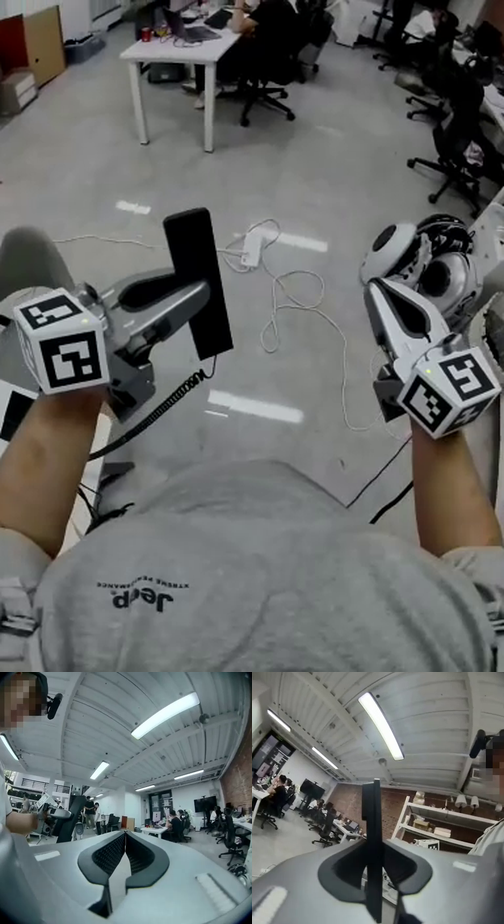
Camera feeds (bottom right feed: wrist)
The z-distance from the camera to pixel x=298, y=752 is 9.5 ft.
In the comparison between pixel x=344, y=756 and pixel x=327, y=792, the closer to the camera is pixel x=344, y=756.
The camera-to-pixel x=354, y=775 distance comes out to 13.1 ft.
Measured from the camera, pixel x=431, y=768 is 6.2 ft away.
